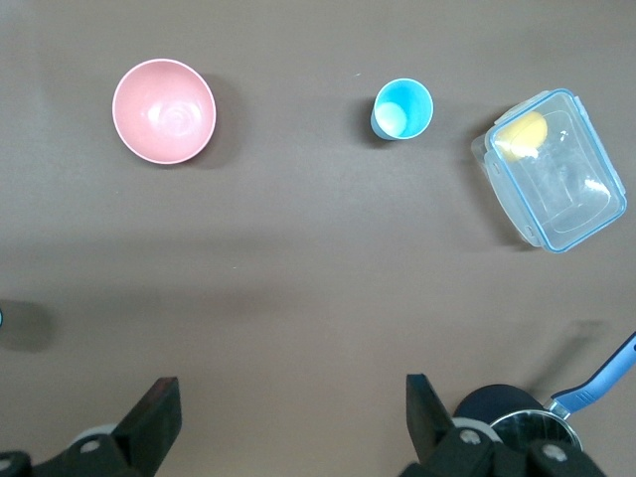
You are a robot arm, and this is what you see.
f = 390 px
What is the distance between the camera and the surface at 256,215? Answer: 575 mm
Please report the distance between the lens and the surface at 322,126. Answer: 564 mm
From the camera, how far is the surface at 137,183? Answer: 560 mm
Camera distance of the surface at 511,130? Answer: 523 mm
What's the depth to the surface at 417,79? Answer: 563 mm
Camera distance of the surface at 52,46? Answer: 530 mm
